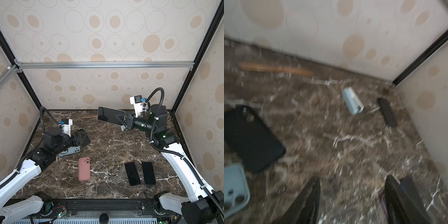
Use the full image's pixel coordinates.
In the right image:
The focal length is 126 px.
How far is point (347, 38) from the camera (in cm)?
52.4
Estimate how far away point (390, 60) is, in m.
0.709
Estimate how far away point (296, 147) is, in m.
0.322
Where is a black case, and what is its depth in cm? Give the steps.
Position in the image: (248, 137)
Opposite edges: (228, 109), (271, 165)
Apparent span = √((271 - 228)² + (165 - 109)²) = 71 px
True span ≈ 15.1 cm
Depth = focal length × true span / apparent span = 126 × 15.1 / 71 = 26.8 cm
